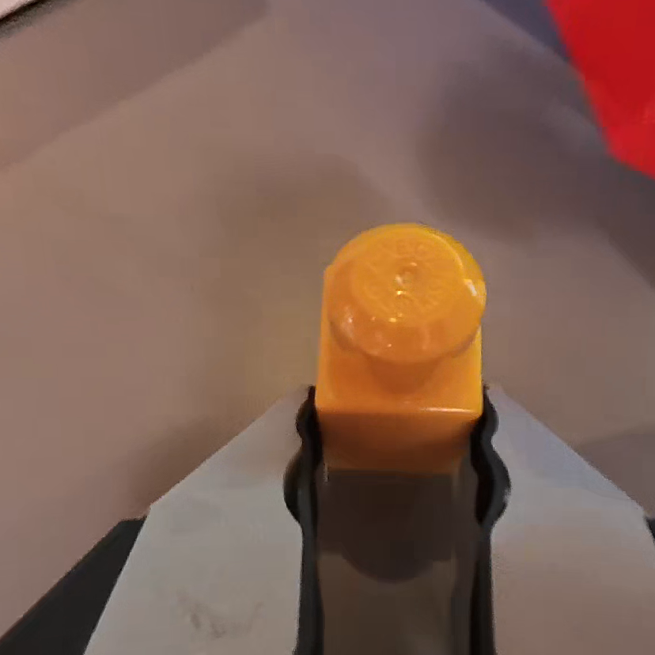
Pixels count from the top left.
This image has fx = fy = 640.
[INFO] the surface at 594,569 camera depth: 77 mm
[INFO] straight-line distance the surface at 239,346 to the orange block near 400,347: 79 mm
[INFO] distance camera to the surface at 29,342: 176 mm
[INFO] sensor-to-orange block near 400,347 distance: 104 mm
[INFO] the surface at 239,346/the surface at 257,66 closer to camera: the surface at 239,346
